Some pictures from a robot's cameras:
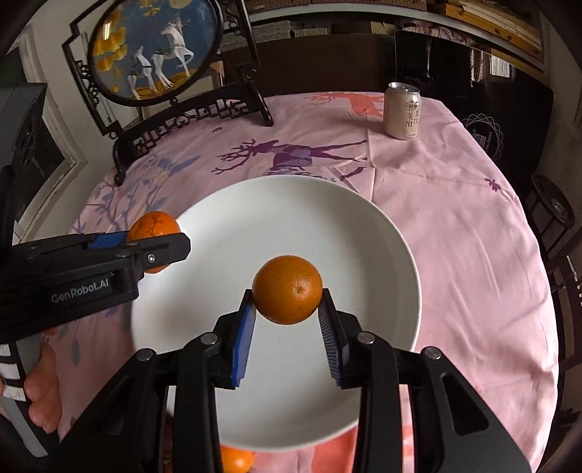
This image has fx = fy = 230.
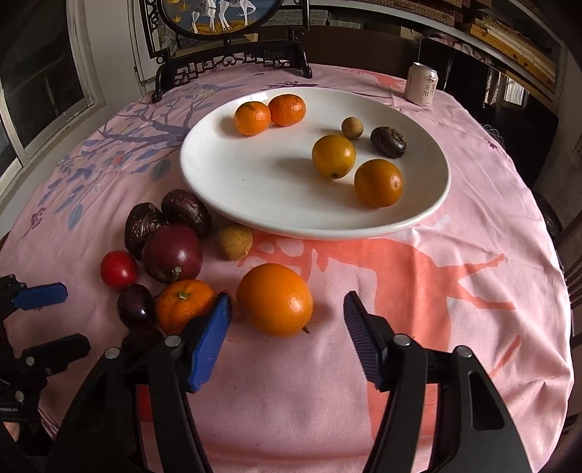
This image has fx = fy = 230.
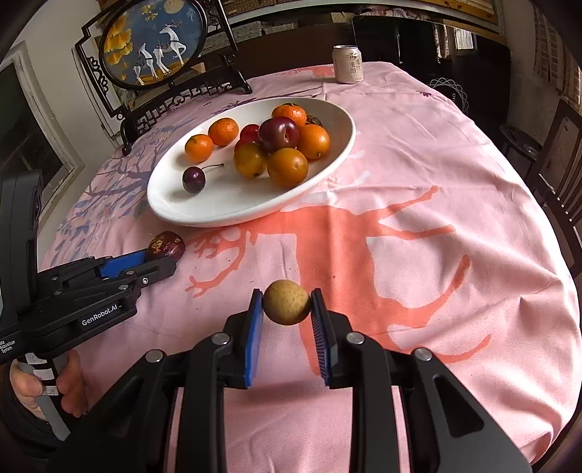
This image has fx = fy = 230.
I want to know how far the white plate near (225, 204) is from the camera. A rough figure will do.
From the look of it, the white plate near (225, 204) is 22cm from the camera.
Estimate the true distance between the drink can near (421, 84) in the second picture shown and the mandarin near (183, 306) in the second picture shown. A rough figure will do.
From the drink can near (421, 84) in the second picture shown to the mandarin near (183, 306) in the second picture shown it is 51cm.
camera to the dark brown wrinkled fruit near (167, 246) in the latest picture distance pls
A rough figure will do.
Seen from the camera, the dark brown wrinkled fruit near (167, 246) in the latest picture lies at a depth of 18cm.
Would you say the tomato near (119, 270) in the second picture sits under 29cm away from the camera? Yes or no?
yes
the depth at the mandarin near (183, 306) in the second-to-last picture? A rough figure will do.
The mandarin near (183, 306) in the second-to-last picture lies at roughly 10cm from the camera.
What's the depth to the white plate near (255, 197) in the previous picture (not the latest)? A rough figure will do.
The white plate near (255, 197) in the previous picture (not the latest) sits 17cm from the camera.
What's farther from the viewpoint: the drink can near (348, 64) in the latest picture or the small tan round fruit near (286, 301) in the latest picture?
Between the drink can near (348, 64) in the latest picture and the small tan round fruit near (286, 301) in the latest picture, the more distant from the lens is the drink can.
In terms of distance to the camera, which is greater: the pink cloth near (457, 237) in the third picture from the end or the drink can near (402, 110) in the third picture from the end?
In terms of distance to the camera, between the pink cloth near (457, 237) in the third picture from the end and the drink can near (402, 110) in the third picture from the end the larger belongs to the drink can.
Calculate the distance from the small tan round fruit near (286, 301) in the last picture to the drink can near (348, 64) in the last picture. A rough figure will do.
The estimated distance from the drink can near (348, 64) in the last picture to the small tan round fruit near (286, 301) in the last picture is 49cm.
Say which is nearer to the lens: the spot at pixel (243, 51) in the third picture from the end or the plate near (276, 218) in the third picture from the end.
The nearer to the camera, of the spot at pixel (243, 51) in the third picture from the end and the plate near (276, 218) in the third picture from the end, is the plate near (276, 218) in the third picture from the end.
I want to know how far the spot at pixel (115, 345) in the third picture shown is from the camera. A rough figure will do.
Seen from the camera, the spot at pixel (115, 345) in the third picture shown lies at a depth of 15cm.
